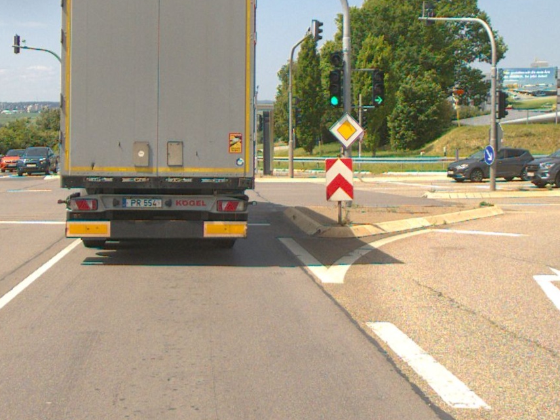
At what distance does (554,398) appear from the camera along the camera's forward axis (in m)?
6.74

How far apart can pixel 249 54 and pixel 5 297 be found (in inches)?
174

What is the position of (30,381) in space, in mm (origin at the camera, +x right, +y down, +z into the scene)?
(-1657, 1082, 6990)

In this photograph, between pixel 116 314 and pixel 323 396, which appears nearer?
pixel 323 396

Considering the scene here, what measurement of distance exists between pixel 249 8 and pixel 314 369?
6659 millimetres

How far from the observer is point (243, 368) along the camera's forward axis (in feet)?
24.5

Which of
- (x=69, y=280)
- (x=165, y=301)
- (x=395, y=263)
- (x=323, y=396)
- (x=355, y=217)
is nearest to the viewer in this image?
(x=323, y=396)

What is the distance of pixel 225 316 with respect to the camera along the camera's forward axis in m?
9.75

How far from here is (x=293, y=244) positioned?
57.1 ft

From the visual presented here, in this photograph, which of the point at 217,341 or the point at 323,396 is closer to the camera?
the point at 323,396

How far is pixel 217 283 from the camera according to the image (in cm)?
1208

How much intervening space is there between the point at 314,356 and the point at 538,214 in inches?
756

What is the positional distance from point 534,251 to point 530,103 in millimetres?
66368

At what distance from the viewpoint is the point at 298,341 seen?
8.53 metres

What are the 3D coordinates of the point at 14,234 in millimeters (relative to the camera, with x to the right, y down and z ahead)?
(-4665, 429, 18394)

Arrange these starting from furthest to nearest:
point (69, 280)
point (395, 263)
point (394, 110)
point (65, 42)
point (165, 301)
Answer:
point (394, 110) → point (395, 263) → point (65, 42) → point (69, 280) → point (165, 301)

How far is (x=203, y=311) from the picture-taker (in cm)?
1006

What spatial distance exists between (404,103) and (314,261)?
61302 millimetres

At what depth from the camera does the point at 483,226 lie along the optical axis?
22.1m

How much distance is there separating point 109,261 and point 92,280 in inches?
66.1

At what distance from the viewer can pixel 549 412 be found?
649 centimetres

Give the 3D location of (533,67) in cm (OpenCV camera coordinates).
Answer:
(1905, -1030, 8084)
